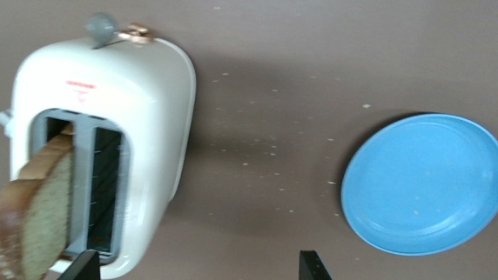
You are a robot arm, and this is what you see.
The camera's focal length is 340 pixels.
(1) Along the approach axis only, how far from the fingertips to the toaster? Roughly is fine.
Solution: 11cm
(2) How should I move — left/right, up/down — so the gripper aims at the toaster? Roughly is fine.
Solution: left: 6cm / up: 8cm
(3) Is my hand nearer to the bread or to the blue plate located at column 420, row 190?
Solution: the bread
